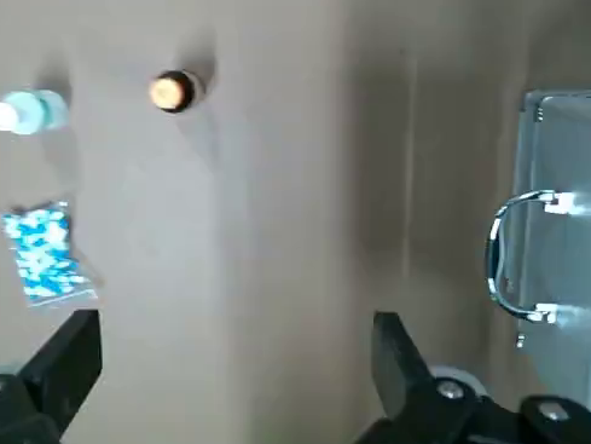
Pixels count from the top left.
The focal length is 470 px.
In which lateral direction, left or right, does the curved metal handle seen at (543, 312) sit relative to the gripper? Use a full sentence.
With the gripper as reference, the curved metal handle seen at (543, 312) sits to the right.
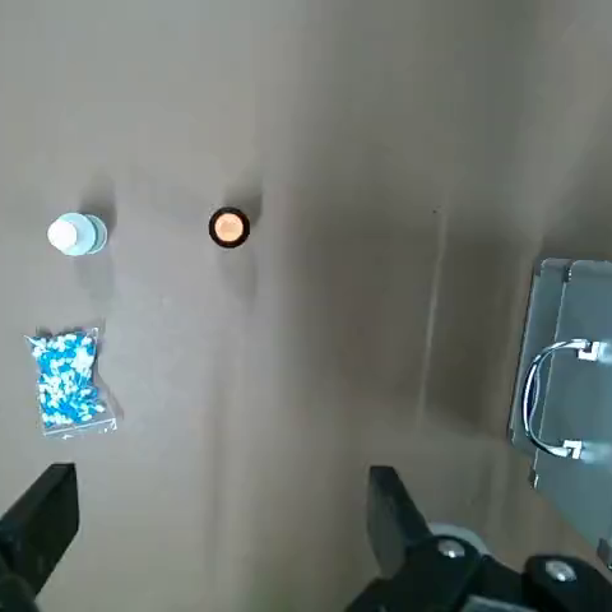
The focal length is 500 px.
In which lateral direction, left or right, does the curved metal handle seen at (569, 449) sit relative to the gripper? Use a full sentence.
With the gripper as reference, the curved metal handle seen at (569, 449) sits to the right.
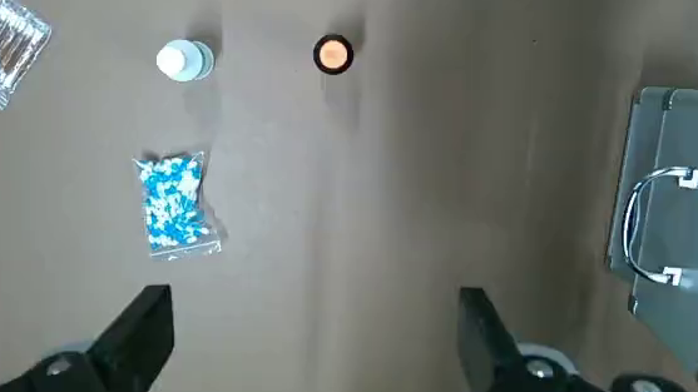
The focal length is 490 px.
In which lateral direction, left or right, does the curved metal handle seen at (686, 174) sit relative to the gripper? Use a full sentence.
With the gripper as reference, the curved metal handle seen at (686, 174) sits to the right.
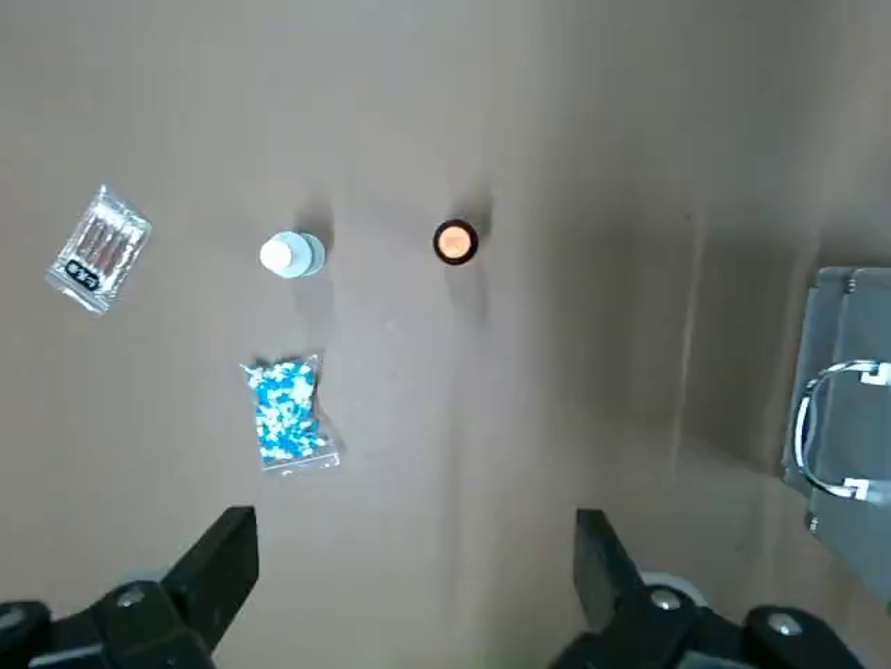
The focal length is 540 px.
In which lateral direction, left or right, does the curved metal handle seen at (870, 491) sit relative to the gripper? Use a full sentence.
With the gripper as reference, the curved metal handle seen at (870, 491) sits to the right.
